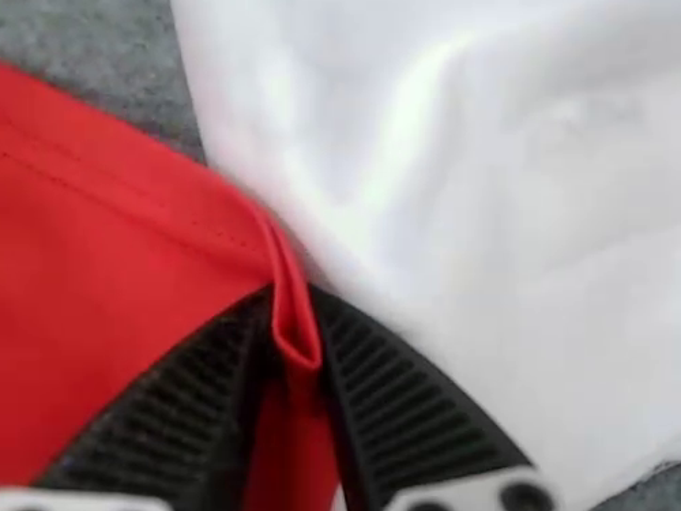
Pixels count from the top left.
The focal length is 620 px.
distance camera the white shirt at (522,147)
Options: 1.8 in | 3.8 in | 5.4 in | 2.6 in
5.4 in
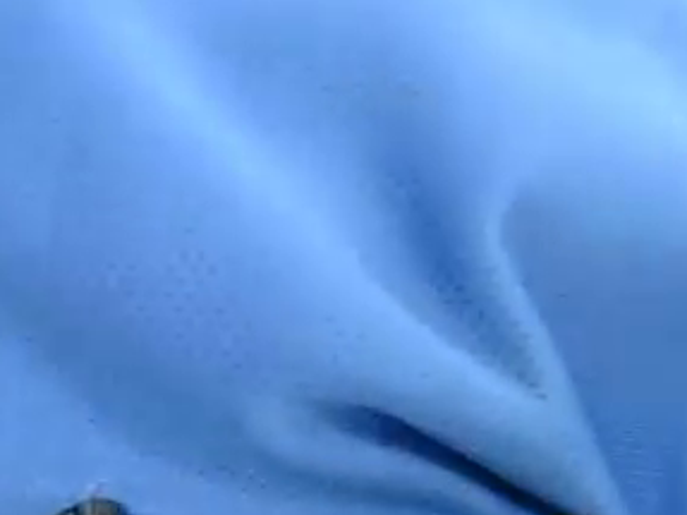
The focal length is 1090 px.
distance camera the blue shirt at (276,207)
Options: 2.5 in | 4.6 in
4.6 in
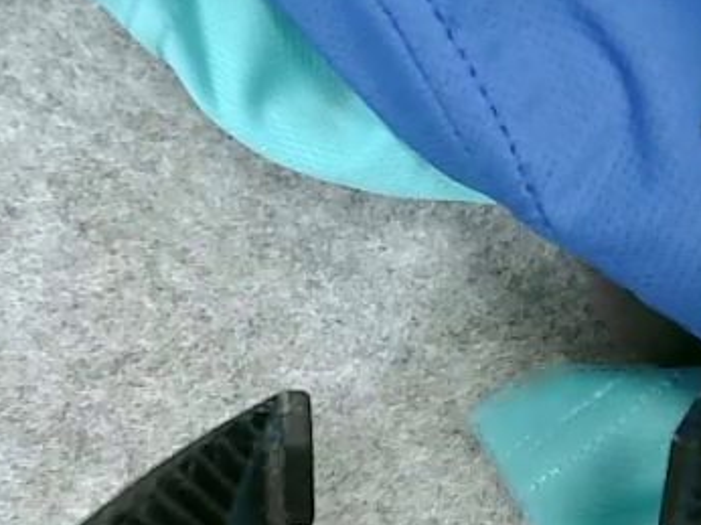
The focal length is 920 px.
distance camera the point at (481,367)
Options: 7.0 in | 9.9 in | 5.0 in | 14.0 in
7.0 in
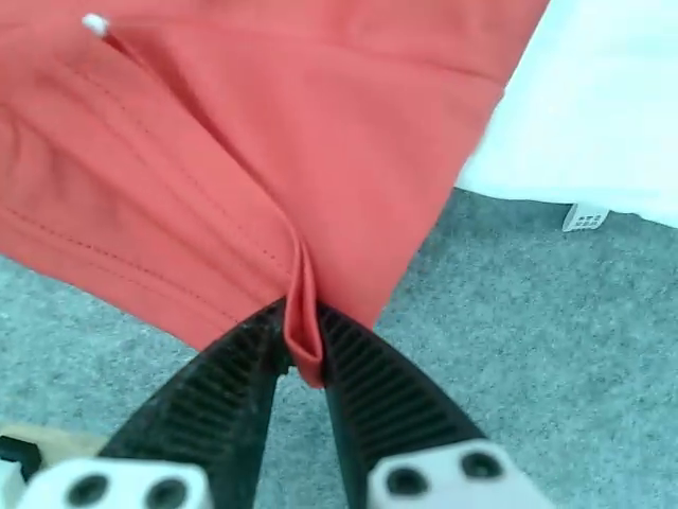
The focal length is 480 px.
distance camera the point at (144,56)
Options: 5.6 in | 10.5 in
5.6 in
